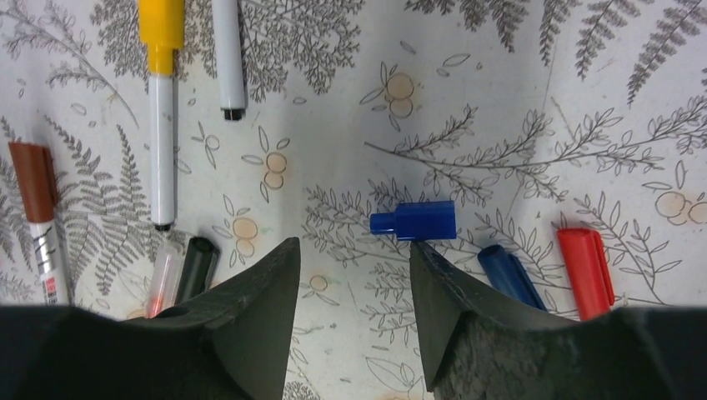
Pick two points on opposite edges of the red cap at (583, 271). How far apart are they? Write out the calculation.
Physical size ≈ 1.4 cm
Edges: (569, 275), (607, 266)
Size in pixels = √((607 - 569)² + (275 - 266)²) = 39 px
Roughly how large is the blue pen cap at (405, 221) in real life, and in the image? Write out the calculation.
Physical size ≈ 3.4 cm
Edges: (370, 224), (455, 219)
Size in pixels = √((455 - 370)² + (224 - 219)²) = 85 px
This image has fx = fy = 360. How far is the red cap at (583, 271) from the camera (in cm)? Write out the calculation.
Distance = focal length · physical size / size in pixels = 360 · 1.4 / 39 = 12.9 cm
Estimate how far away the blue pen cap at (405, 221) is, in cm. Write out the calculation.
Distance = focal length · physical size / size in pixels = 360 · 3.4 / 85 = 14.4 cm
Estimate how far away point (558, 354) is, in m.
0.04
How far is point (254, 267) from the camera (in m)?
0.11
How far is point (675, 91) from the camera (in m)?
0.12
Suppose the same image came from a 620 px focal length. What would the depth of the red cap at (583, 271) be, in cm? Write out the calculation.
Distance = focal length · physical size / size in pixels = 620 · 1.4 / 39 = 22.3 cm
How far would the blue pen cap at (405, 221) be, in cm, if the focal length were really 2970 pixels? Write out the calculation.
Distance = focal length · physical size / size in pixels = 2970 · 3.4 / 85 = 118.8 cm
